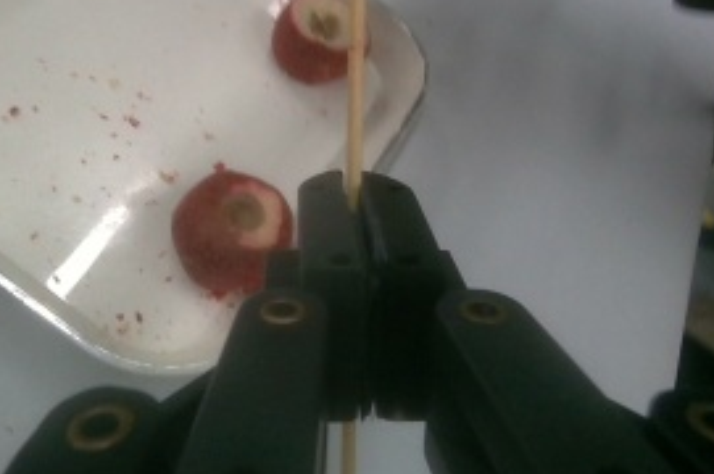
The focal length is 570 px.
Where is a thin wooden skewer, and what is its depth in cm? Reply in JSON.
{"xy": [354, 190], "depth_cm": 10.7}
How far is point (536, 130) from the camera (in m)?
0.233
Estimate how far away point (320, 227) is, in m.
0.091
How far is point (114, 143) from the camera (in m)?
0.157
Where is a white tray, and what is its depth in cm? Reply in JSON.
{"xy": [17, 19], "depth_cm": 16.7}
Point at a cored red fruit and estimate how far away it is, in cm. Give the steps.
Pixel: (230, 219)
Edge pixels: (196, 280), (263, 182)
Apparent size = √((263 − 196)² + (280 − 182)²) = 119 px
Physical size ≈ 2.9 cm
Depth = focal length × physical size / apparent size = 570 × 2.9 / 119 = 13.9 cm
